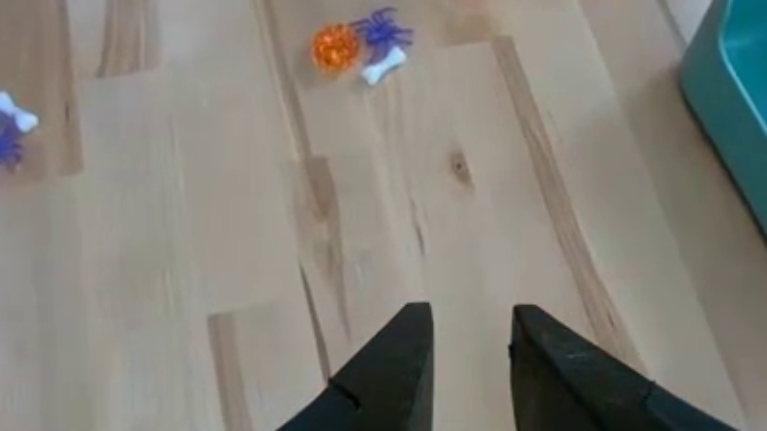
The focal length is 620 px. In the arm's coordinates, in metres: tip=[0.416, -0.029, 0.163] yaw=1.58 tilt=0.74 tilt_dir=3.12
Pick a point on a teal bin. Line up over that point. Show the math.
Teal bin: pixel (718, 56)
Spot straight below the gripper: (435, 422)
Error right in the picture ≈ 0.122 m
Error up in the picture ≈ 0.152 m
Picture right, in the arm's axes = (cos(yaw), sin(yaw)) = (cos(1.58), sin(1.58)) = (-0.009, 1.000)
Picture up, in the arm's axes = (-sin(yaw), cos(yaw)) = (-1.000, -0.009)
Move = error right · picture right + error up · picture up = 0.122 · (-0.009, 1.000) + 0.152 · (-1.000, -0.009) = (-0.153, 0.121) m
New position = tip + move = (0.416, -0.029) + (-0.153, 0.121) = (0.263, 0.092) m
Distance to move = √((-0.153)² + 0.121²) = 0.195 m
Lined up to begin with (within 0.02 m)? 0.195 ≥ 0.02, so no
